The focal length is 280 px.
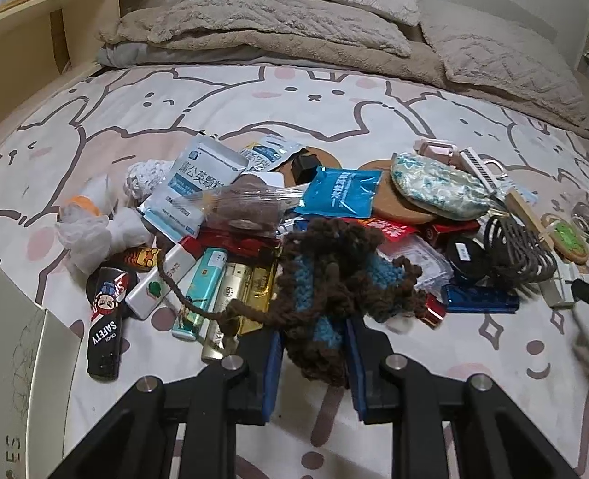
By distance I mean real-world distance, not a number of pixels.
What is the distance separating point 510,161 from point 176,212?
507 millimetres

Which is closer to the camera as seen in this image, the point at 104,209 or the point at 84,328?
the point at 84,328

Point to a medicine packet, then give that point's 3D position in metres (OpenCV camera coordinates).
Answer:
(196,184), at (-0.089, -0.050, 0.243)

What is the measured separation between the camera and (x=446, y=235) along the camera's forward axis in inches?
9.08

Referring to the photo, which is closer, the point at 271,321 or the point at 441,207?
the point at 271,321

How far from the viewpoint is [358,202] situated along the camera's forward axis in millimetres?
234

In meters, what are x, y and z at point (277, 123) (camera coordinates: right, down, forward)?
(-0.026, -0.165, 0.381)

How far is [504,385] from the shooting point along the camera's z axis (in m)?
0.151

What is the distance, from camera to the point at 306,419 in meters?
0.149

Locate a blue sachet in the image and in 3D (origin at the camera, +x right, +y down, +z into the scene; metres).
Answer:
[341, 193], at (0.040, -0.039, 0.238)

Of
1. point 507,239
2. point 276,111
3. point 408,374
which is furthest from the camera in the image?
point 276,111

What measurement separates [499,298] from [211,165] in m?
0.288

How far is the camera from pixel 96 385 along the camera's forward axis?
144 mm

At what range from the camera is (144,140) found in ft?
1.121

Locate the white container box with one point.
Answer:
(5,326)

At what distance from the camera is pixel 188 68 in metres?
0.516

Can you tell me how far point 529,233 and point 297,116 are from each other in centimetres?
34.5

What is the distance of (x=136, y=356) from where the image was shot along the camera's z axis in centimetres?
16.7

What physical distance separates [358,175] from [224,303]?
0.160 m

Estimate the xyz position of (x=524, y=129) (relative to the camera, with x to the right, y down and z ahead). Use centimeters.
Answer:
(55.7, -27.0, 48.0)
